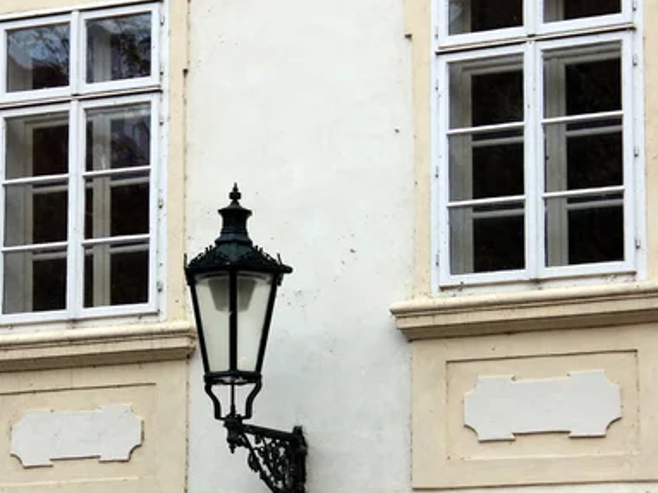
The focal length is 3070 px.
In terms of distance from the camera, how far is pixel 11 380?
49.2ft

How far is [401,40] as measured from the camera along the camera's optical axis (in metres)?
14.3

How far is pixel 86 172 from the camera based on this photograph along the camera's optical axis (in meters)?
15.1

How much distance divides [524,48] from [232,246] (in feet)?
5.68

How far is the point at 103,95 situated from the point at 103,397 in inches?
59.8

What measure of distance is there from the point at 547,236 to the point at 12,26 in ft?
10.8

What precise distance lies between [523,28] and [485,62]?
0.28 meters

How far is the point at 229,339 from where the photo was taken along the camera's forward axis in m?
13.2

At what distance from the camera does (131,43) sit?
49.9 feet

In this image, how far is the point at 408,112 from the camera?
14.2m

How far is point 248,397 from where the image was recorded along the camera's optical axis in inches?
531

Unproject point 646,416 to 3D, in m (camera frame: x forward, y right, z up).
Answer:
(13.21, 1.37, -0.73)

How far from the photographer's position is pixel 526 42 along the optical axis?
13959mm

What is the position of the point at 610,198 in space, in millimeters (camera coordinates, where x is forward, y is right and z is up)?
(13639, 1250, 213)

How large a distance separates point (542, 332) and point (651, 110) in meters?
1.09

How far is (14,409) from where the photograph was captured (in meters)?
15.0

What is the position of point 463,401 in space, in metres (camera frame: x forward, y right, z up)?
(13.72, 0.60, -0.69)

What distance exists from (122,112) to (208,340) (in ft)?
7.29
